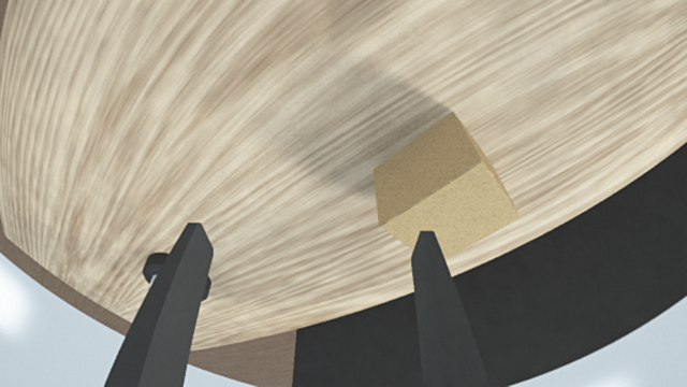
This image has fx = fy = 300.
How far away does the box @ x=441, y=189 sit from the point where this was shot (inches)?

6.1 in

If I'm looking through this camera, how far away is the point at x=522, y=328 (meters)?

0.498 m

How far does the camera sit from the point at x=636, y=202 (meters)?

0.442 m

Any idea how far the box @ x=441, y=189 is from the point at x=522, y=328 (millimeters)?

545 mm

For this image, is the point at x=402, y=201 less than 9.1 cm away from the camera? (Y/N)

N

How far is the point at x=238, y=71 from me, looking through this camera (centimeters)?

16.4 cm

